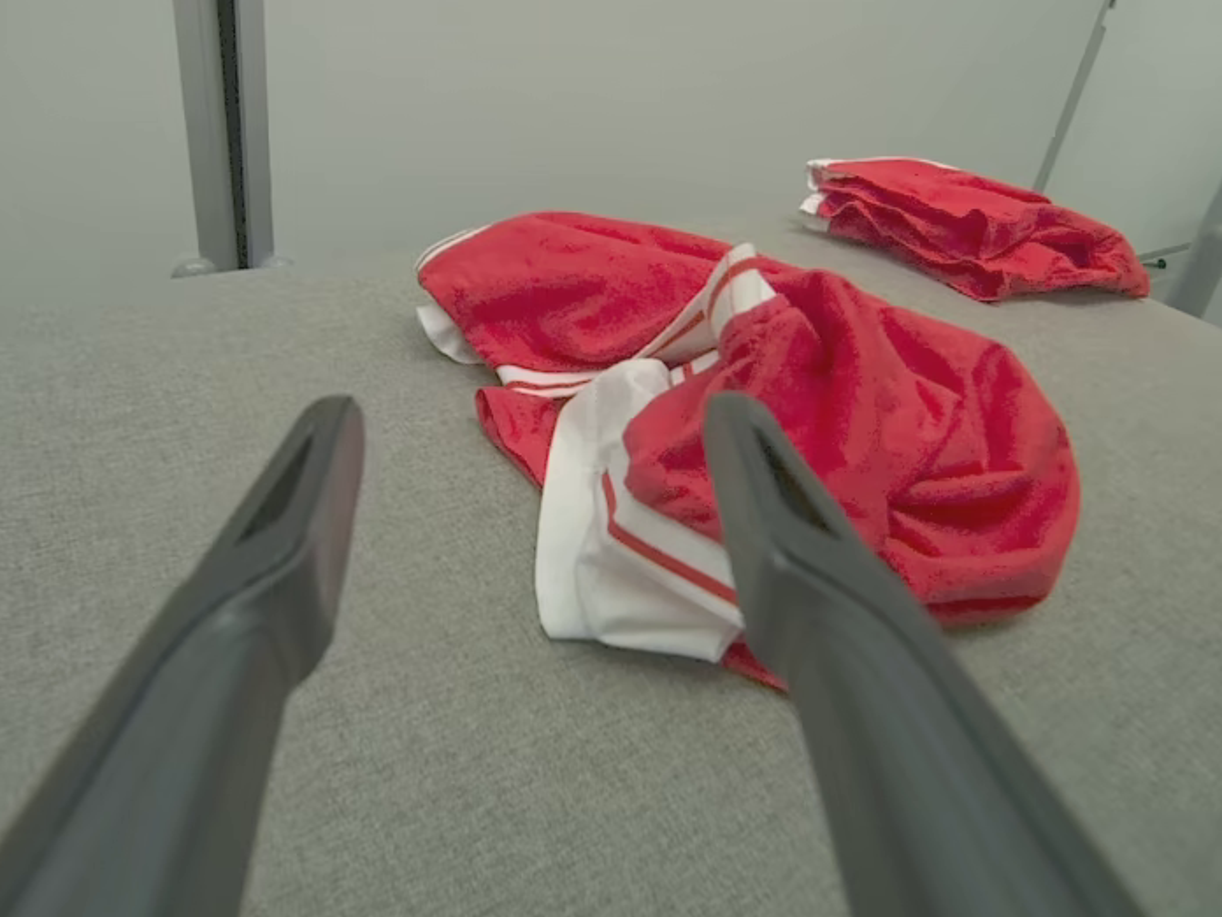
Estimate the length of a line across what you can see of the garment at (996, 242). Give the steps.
Actual size ≈ 21.3 cm
Endpoints: (812, 188), (1147, 287)
Size in pixels = √((1147 - 812)² + (287 - 188)²) = 349 px
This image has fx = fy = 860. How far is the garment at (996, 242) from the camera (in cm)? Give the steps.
Distance from the camera = focal length × actual size / size in pixels = 860 × 21.3 / 349 = 52.5 cm
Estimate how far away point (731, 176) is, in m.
0.945
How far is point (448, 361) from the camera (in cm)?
36.1
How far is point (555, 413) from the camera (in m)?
0.309
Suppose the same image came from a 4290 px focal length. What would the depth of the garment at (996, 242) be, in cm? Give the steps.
Distance from the camera = focal length × actual size / size in pixels = 4290 × 21.3 / 349 = 261.8 cm
